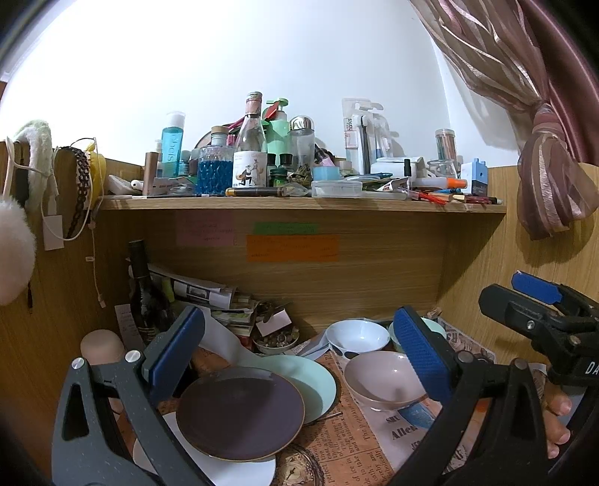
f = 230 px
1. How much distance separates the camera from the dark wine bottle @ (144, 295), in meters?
0.280 m
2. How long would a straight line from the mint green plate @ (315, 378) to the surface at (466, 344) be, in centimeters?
37.4 cm
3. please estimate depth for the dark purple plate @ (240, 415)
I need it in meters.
0.278 m
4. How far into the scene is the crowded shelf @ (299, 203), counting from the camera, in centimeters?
28.4 cm
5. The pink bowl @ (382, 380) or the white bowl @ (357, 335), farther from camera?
the white bowl
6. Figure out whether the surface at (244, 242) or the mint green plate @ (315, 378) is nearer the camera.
the mint green plate @ (315, 378)
